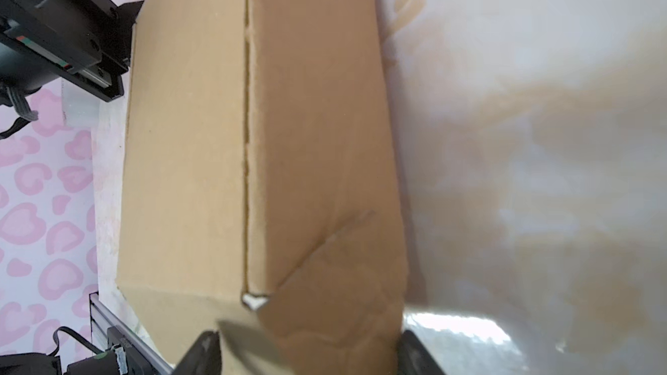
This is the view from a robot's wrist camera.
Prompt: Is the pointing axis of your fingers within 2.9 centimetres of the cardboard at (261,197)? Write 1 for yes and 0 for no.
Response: 0

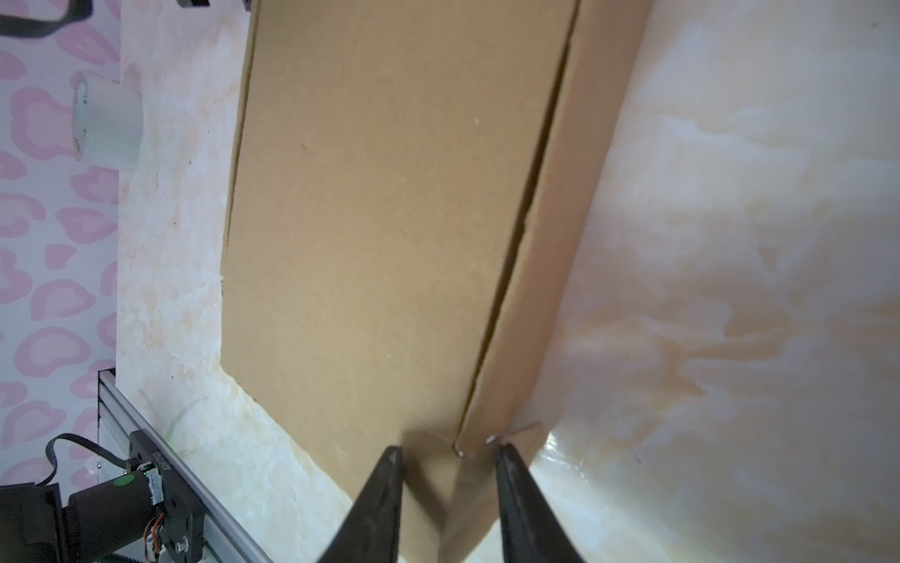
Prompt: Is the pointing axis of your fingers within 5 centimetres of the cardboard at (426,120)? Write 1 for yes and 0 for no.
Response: 0

